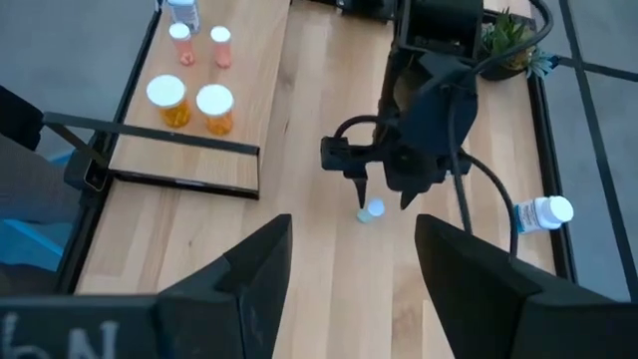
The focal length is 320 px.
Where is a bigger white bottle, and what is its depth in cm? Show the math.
Position in the image: (541, 213)
Opposite edges: (542, 198), (546, 229)
Span in the image = √((546 − 542)² + (229 − 198)²) = 31 px
Physical span ≈ 5.0 cm
Distance from the camera = focal length × physical span ÷ span in the image = 320 × 5.0 ÷ 31 = 51.6 cm
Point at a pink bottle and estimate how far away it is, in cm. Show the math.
Position in the image: (177, 30)
Opposite edges: (176, 23), (190, 65)
Span in the image = √((190 − 176)² + (65 − 23)²) = 44 px
Physical span ≈ 6.4 cm
Distance from the camera = focal length × physical span ÷ span in the image = 320 × 6.4 ÷ 44 = 46.5 cm
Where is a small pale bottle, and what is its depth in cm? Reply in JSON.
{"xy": [373, 210], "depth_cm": 45.4}
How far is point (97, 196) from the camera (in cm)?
43.5
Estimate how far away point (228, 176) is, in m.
0.443
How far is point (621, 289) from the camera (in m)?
1.465
